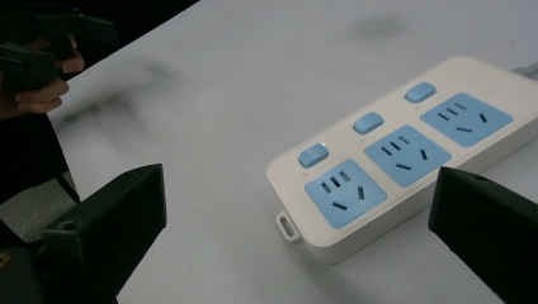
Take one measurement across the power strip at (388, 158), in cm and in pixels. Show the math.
Physical span ≈ 17.5 cm
Edges: (280, 227), (520, 76)
Span in the image = √((520 - 280)² + (227 - 76)²) = 284 px
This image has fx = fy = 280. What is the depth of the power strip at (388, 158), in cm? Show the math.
Distance = focal length × physical span / span in the image = 280 × 17.5 / 284 = 17.3 cm
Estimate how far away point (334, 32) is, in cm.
32.1
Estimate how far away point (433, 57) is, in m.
0.243
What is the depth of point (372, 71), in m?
0.256
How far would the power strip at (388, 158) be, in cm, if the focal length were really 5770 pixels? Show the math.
Distance = focal length × physical span / span in the image = 5770 × 17.5 / 284 = 355.5 cm
